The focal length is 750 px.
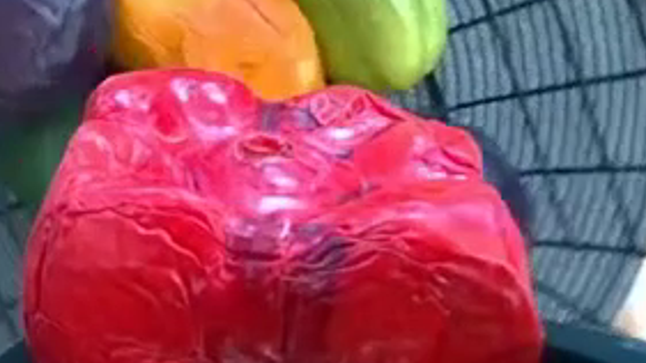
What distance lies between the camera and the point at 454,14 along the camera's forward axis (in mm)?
312

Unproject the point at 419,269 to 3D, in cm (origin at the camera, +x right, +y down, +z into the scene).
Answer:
(0.9, 0.8, 7.3)

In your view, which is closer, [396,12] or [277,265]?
[277,265]

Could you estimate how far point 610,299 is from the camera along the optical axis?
333 mm

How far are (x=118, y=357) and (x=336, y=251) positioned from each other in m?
0.024

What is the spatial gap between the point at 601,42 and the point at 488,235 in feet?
0.892

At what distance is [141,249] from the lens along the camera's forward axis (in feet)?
0.229

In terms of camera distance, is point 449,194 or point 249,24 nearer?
point 449,194

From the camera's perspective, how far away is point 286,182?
0.265 feet

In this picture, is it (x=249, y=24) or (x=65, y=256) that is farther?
(x=249, y=24)

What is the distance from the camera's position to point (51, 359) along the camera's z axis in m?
0.073

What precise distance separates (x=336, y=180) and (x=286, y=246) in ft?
0.044

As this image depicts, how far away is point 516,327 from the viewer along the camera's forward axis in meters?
0.077

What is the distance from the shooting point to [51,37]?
0.201 meters

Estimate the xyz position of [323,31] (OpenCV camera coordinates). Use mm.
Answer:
(-1, -50, 256)

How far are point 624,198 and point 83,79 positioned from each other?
0.745 feet

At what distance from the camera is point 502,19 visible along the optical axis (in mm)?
317
